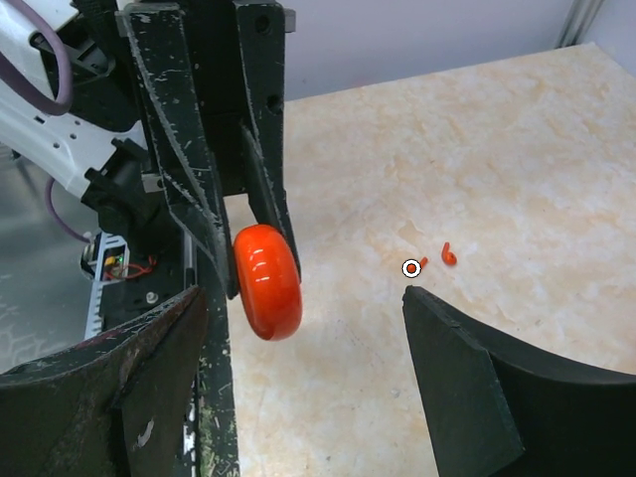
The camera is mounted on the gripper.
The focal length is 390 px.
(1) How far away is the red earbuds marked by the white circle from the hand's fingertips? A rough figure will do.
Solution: about 34 cm
